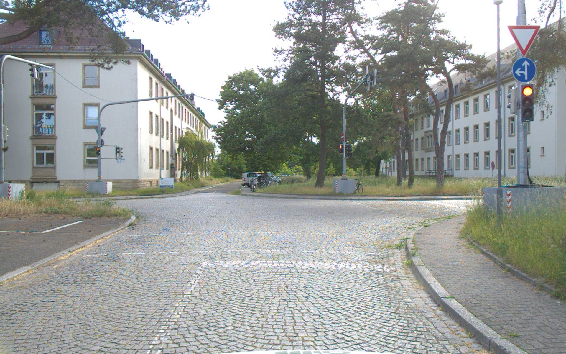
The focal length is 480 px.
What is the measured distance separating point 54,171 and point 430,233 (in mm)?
39841

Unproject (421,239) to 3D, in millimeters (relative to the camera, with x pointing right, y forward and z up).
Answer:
(3039, 10826, -1420)

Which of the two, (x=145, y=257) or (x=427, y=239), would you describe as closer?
(x=145, y=257)

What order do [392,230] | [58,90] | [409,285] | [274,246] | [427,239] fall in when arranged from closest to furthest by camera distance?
1. [409,285]
2. [274,246]
3. [427,239]
4. [392,230]
5. [58,90]

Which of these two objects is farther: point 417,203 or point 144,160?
point 144,160

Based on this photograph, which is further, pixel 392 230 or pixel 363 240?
pixel 392 230

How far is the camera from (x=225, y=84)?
178 ft

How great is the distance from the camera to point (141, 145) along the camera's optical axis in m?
45.0

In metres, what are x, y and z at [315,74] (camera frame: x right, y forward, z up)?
(2.19, 37.53, 7.48)

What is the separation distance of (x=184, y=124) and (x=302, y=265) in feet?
218

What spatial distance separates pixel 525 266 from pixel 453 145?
6732 centimetres

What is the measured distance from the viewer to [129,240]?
11414mm

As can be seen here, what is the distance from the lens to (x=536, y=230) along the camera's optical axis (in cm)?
742

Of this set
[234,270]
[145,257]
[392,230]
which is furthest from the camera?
[392,230]

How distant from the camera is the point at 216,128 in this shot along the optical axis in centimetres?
5293

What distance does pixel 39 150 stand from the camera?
44944 mm

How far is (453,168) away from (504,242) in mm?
65990

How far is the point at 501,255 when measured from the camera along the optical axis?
7992 millimetres

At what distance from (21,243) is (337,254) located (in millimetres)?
7173

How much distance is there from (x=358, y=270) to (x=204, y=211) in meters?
13.1

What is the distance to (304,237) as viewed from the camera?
1155 cm

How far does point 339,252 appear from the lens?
9558 millimetres

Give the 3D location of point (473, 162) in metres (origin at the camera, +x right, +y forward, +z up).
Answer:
(25.09, 64.08, 1.55)
